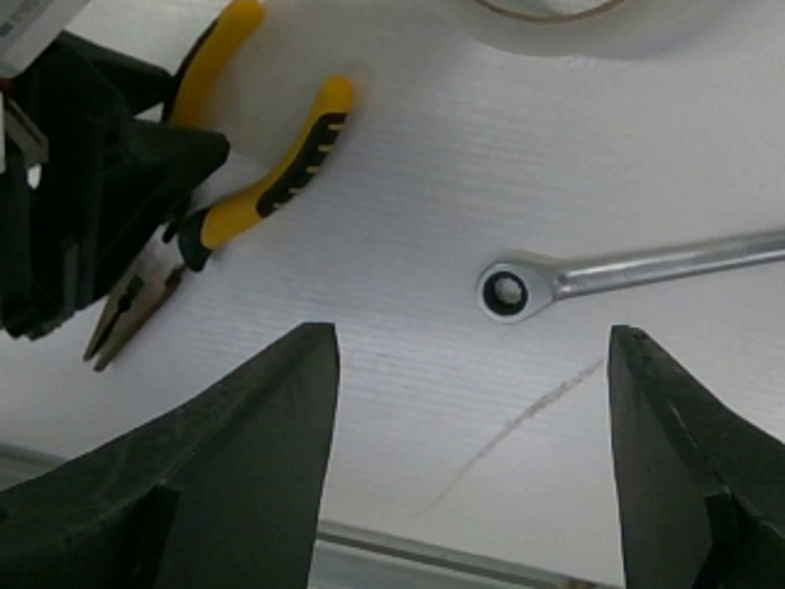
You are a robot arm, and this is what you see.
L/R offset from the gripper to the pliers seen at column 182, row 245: left: 115mm
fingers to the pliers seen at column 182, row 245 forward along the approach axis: 142mm
